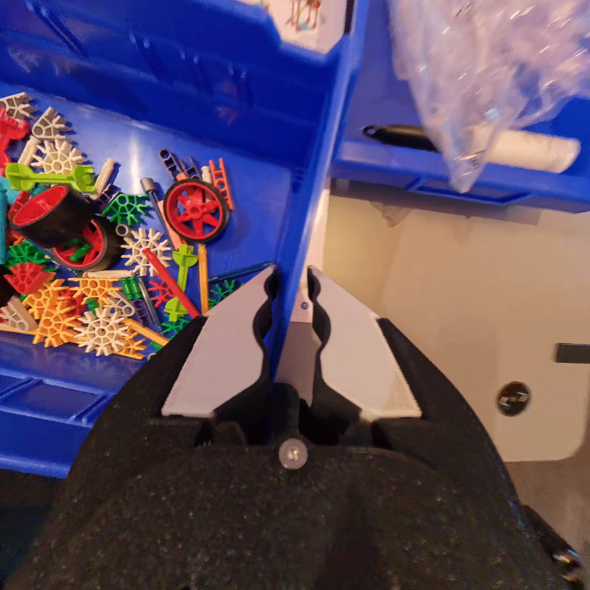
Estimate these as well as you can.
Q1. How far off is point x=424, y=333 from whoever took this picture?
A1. 225 mm

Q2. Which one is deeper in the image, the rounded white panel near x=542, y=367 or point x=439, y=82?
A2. The rounded white panel near x=542, y=367

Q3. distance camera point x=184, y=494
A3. 45 mm

